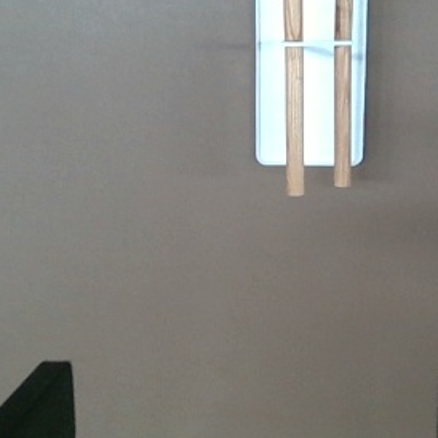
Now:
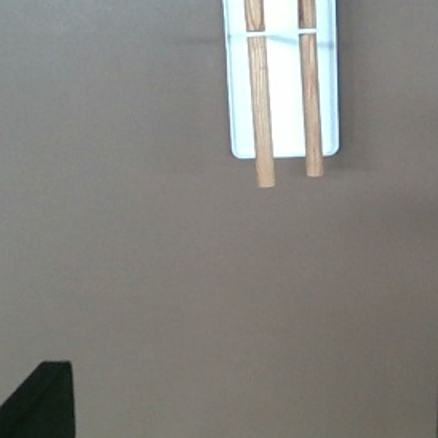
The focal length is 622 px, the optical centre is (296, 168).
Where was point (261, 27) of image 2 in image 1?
[299, 38]
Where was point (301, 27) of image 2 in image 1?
[337, 39]
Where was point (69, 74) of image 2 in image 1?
[98, 73]
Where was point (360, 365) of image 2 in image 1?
[371, 374]
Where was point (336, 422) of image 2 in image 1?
[344, 431]
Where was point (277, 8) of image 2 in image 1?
[313, 19]
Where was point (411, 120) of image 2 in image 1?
[435, 135]
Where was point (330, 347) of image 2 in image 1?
[342, 356]
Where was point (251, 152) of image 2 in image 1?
[280, 160]
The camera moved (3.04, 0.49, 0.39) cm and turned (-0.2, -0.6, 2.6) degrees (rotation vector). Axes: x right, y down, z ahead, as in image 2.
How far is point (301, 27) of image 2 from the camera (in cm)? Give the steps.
Same point in image 1: (337, 39)
Lens distortion: small
Without the rotation = (337, 39) rotated by (0.2, 0.6, -2.6) degrees = (338, 35)
Parallax in x = 338 - 301 = 37 px
Pixels from centre = 338 - 296 = 42 px
Depth = (focal length × move right - pixels from centre × move ahead) / parallax = (622 × 3.04 - 42 × 0.39) / 37 = (1890.88 - 16.38) / 37 = 1874.5 / 37 = 50.7 cm
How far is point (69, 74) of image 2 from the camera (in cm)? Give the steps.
Same point in image 1: (98, 73)
Lens distortion: small
Without the rotation = (98, 73) rotated by (0.2, 0.6, -2.6) degrees = (101, 80)
Parallax in x = 101 - 69 = 32 px
Pixels from centre = 101 - 296 = -195 px
Depth = (focal length × move right - pixels from centre × move ahead) / parallax = (622 × 3.04 - (-195) × 0.39) / 32 = (1890.88 - (-76.05)) / 32 = 1966.93 / 32 = 61.5 cm
